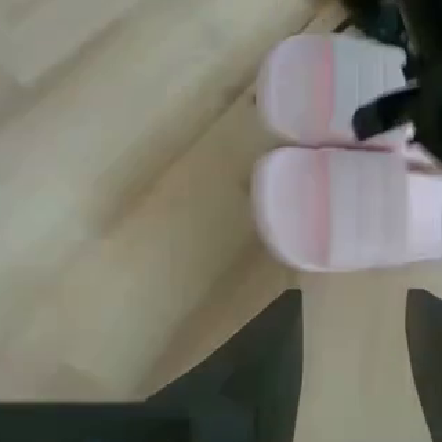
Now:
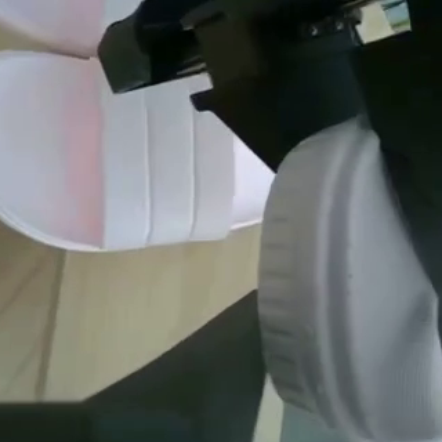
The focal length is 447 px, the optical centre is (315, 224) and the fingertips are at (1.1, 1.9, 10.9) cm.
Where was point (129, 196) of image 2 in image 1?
[345, 232]
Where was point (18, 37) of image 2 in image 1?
[283, 140]
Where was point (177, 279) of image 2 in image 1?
[370, 295]
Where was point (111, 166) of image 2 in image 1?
[335, 213]
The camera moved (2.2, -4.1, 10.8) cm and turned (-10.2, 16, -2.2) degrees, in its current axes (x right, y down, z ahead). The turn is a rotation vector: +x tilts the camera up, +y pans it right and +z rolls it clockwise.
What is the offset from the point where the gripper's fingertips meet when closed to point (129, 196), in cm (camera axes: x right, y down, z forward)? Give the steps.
Same point in image 1: (345, 232)
Lens distortion: small
With the camera's turn undone = (345, 232) rotated by (10.2, -16, 2.2) degrees = (219, 149)
Shift in x = 219 − 129 = 90 px
Pixels from centre = 219 − 315 = -96 px
Depth = (focal length × move right − pixels from centre × move ahead) / shift = (447 × 2.2 − (-96) × 10.8) / 90 = (983.4 − (-1036.8)) / 90 = 2020.2 / 90 = 22.4 cm
Right of the camera = (x − centre x) × depth / focal length = (129 − 315) × 22.4 / 447 = -9.3 cm
Down from the camera = (y − centre y) × depth / focal length = (196 − 224) × 22.4 / 447 = -1.4 cm
Offset = (right, down, depth) − fingertips = (-9.3, -1.4, 22.4) − (1.1, 1.9, 10.9) = (-10.4, -3.3, 11.5) cm
Would closing now pinch that exact spot? no
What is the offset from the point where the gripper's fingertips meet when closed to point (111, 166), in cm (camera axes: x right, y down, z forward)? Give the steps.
Same point in image 1: (335, 213)
Lens distortion: small
With the camera's turn undone = (335, 213) rotated by (10.2, -16, 2.2) degrees = (209, 129)
Shift in x = 209 − 111 = 98 px
Pixels from centre = 209 − 315 = -106 px
Depth = (focal length × move right − pixels from centre × move ahead) / shift = (447 × 2.2 − (-106) × 10.8) / 98 = (983.4 − (-1144.8)) / 98 = 2128.2 / 98 = 21.7 cm
Right of the camera = (x − centre x) × depth / focal length = (111 − 315) × 21.7 / 447 = -9.9 cm
Down from the camera = (y − centre y) × depth / focal length = (166 − 224) × 21.7 / 447 = -2.8 cm
Offset = (right, down, depth) − fingertips = (-9.9, -2.8, 21.7) − (1.1, 1.9, 10.9) = (-11.0, -4.7, 10.8) cm
Would closing now pinch that exact spot? no
